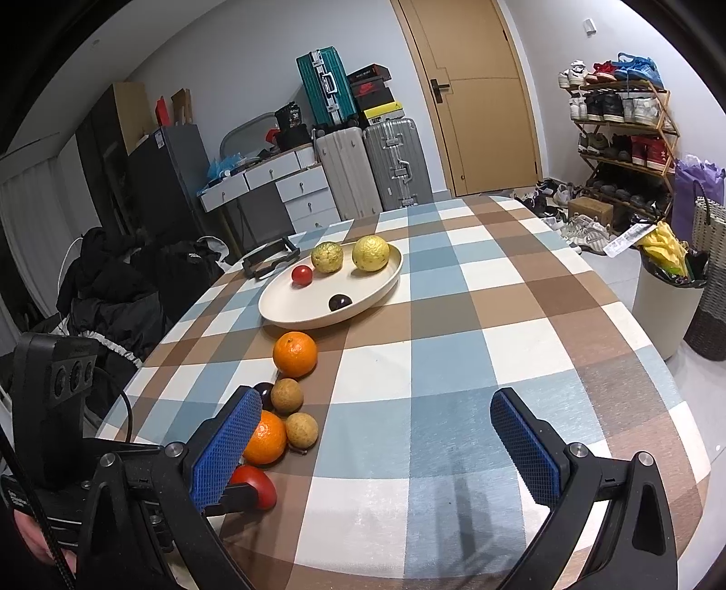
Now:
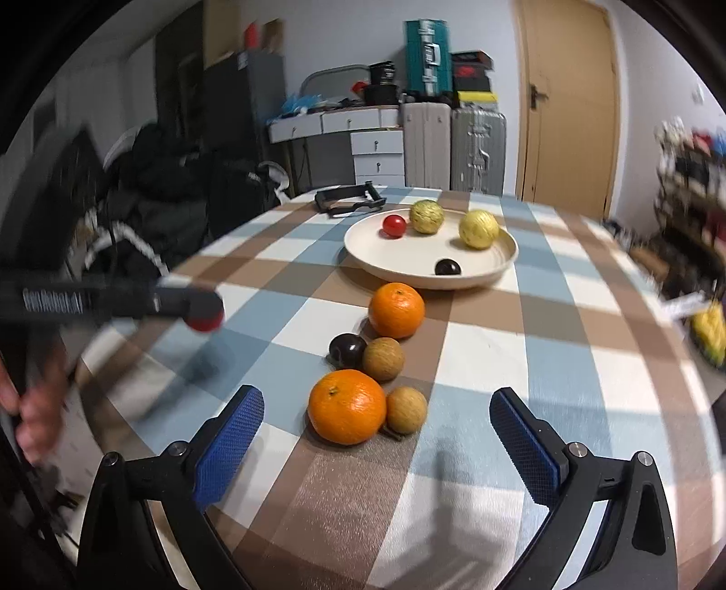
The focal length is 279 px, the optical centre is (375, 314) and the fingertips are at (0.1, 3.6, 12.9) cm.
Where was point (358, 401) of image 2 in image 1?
[260, 433]
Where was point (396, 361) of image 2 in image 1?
[292, 395]
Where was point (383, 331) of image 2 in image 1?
[286, 374]
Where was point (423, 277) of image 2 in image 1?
[319, 318]
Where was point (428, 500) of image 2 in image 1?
[328, 495]
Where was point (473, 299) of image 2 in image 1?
[367, 321]
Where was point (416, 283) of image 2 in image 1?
[316, 324]
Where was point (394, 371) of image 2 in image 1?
[293, 402]
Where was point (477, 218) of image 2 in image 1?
[364, 246]
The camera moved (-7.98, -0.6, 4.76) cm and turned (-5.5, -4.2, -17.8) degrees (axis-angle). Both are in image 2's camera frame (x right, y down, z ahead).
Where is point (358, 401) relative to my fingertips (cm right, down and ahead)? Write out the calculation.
Match in image 1: (260, 433)
Lens distortion: too large to triangulate
Depth by eye ≈ 13.6 cm
Right of the camera ≈ -0.9 cm
Down from the camera ≈ 4.4 cm
Offset = (right, down, depth) - fingertips = (-0.9, 4.4, 13.6) - (0.1, 3.6, 12.9) = (-1.0, 0.8, 0.7) cm
Between the fingers? yes
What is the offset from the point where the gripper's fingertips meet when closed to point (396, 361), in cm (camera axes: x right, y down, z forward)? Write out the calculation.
Match in image 1: (292, 395)
Lens distortion: too large to triangulate
Depth by eye ≈ 17.6 cm
Right of the camera = (x - centre x) * depth / focal length = (396 - 375) * 17.6 / 279 = 1.3 cm
Down from the camera = (y - centre y) * depth / focal length = (361 - 314) * 17.6 / 279 = 3.0 cm
Offset = (right, down, depth) - fingertips = (1.3, 3.0, 17.6) - (0.1, 3.6, 12.9) = (1.2, -0.6, 4.7) cm
Between the fingers? no
